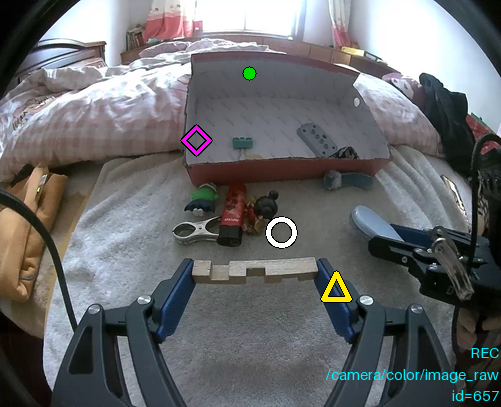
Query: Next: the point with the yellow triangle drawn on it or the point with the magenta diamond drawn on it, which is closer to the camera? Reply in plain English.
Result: The point with the yellow triangle drawn on it sits closer.
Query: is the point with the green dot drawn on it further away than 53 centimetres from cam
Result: No.
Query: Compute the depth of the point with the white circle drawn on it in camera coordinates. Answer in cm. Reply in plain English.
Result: It's about 18.2 centimetres away.
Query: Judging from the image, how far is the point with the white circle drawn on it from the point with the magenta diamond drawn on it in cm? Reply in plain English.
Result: Somewhere around 16.6 centimetres.
